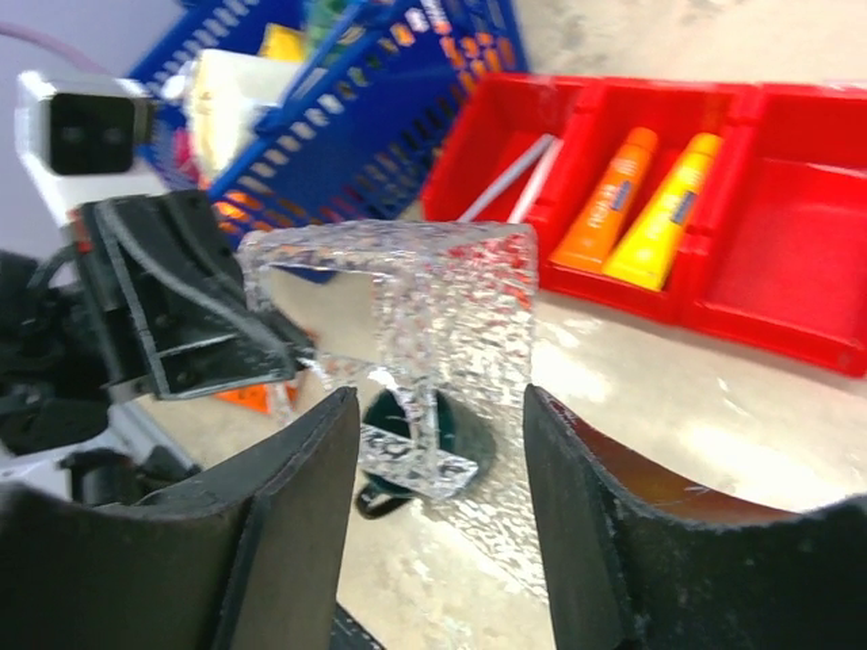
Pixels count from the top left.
To center on the blue lattice plastic basket near (354, 136), the arm must translate left.
With respect to the gripper tips, the lateral displacement of the orange tube near (588, 243) is 12.0 centimeters right.
The yellow-orange tube near (642, 257) lies to the gripper's right.
To be level with the yellow-orange tube near (642, 257), the gripper must still advance 22.8 centimeters.
